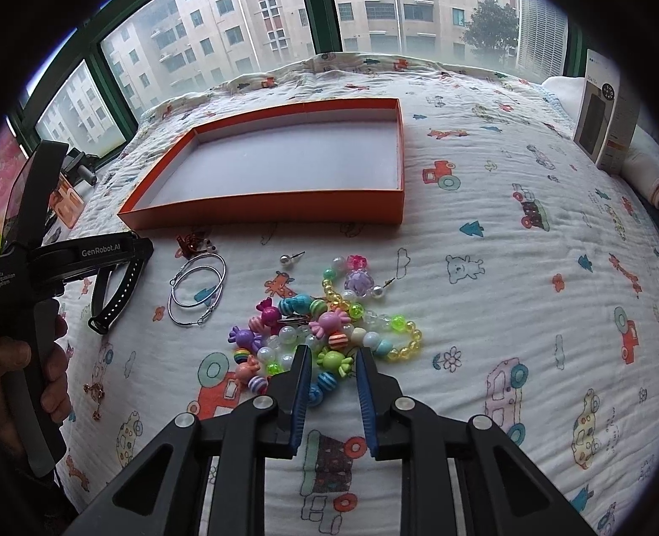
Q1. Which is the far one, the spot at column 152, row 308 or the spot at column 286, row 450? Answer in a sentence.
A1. Comparing the spot at column 286, row 450 and the spot at column 152, row 308, the more distant object is the spot at column 152, row 308.

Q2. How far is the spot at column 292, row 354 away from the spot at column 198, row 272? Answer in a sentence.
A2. The actual distance between the spot at column 292, row 354 and the spot at column 198, row 272 is close to 10.5cm.

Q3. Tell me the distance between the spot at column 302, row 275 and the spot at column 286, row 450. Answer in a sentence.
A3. From the spot at column 302, row 275 to the spot at column 286, row 450 it is 11.5cm.

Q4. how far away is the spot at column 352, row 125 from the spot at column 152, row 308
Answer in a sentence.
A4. Measured in 3D, the distance from the spot at column 152, row 308 to the spot at column 352, row 125 is 28.1cm.

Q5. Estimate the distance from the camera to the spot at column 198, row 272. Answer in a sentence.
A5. The spot at column 198, row 272 has a depth from the camera of 18.2cm.

